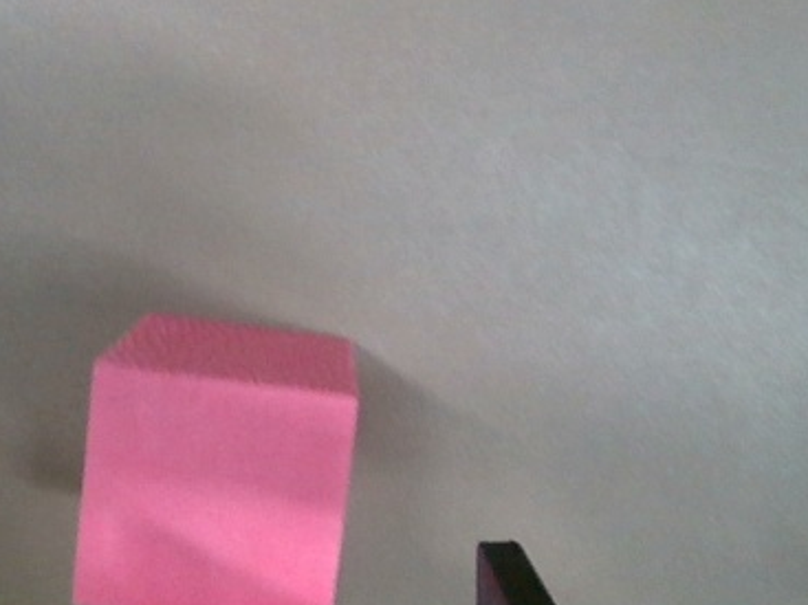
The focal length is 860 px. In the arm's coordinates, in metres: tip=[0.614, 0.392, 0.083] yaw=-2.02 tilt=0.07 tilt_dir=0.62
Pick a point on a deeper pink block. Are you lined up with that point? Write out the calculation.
Deeper pink block: at (223, 423)
Where the gripper would land: (242, 504)
Error right in the image ≈ -0.004 m
Error up in the image ≈ 0.018 m
Image right, in the arm's axes = (cos(yaw), sin(yaw)) = (cos(-2.02), sin(-2.02)) = (-0.434, -0.901)
Image up, in the arm's axes = (-sin(yaw), cos(yaw)) = (0.901, -0.434)
Move = error right · image right + error up · image up = -0.004 · (-0.434, -0.901) + 0.018 · (0.901, -0.434) = (0.018, -0.004) m
New position = tip + move = (0.614, 0.392) + (0.018, -0.004) = (0.632, 0.388) m
Length of the move = √(0.018² + (-0.004)²) = 0.018 m
Lined up (within 0.02 m)? 0.018 < 0.02, so yes
